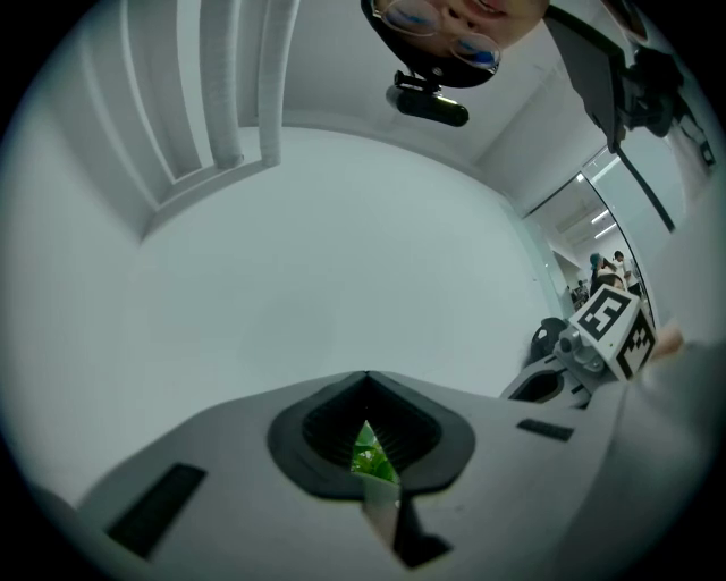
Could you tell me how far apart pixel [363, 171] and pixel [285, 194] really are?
43.2 centimetres
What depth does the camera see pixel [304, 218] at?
56.1 centimetres
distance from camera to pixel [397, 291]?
55.4 centimetres
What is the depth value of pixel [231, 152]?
52.2 centimetres
